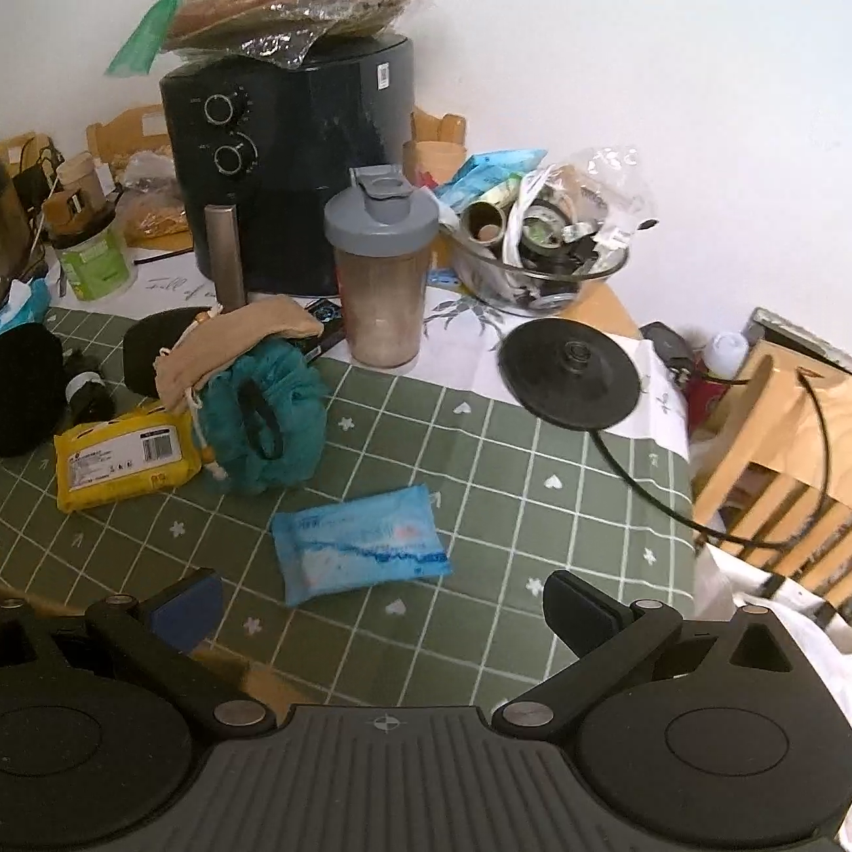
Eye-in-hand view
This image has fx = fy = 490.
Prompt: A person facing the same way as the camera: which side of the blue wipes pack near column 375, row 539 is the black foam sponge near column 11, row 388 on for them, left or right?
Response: left

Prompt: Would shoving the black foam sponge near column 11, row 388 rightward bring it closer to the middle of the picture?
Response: yes

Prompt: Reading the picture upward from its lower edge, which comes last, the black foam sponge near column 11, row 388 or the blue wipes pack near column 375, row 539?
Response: the black foam sponge

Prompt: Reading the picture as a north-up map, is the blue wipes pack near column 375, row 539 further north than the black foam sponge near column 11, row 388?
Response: no

